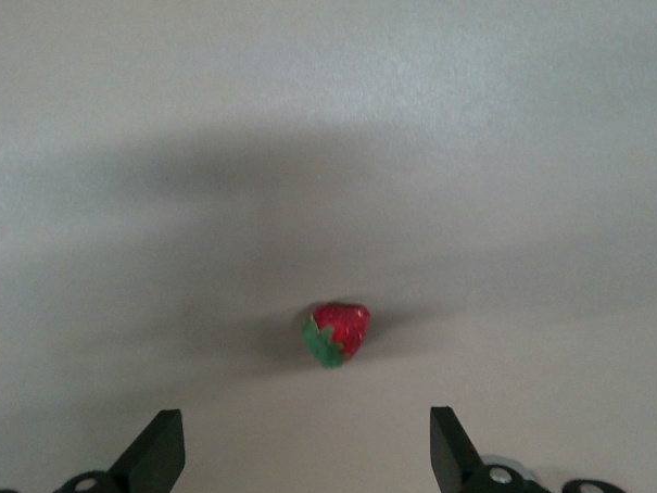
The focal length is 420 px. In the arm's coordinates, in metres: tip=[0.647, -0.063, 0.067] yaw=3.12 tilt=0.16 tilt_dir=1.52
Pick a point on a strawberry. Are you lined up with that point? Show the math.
Strawberry: at (336, 326)
Where the gripper would land: (313, 350)
Error right in the image ≈ 0.012 m
Error up in the image ≈ 0.012 m
Image right, in the arm's axes = (cos(yaw), sin(yaw)) = (cos(3.12), sin(3.12)) = (-1.000, 0.022)
Image up, in the arm's axes = (-sin(yaw), cos(yaw)) = (-0.022, -1.000)
Move = error right · image right + error up · image up = 0.012 · (-1.000, 0.022) + 0.012 · (-0.022, -1.000) = (-0.012, -0.012) m
Goal = tip + move = (0.647, -0.063) + (-0.012, -0.012) = (0.635, -0.075) m
Distance to move = √((-0.012)² + (-0.012)²) = 0.017 m
Lined up (within 0.02 m)? 0.017 < 0.02, so yes
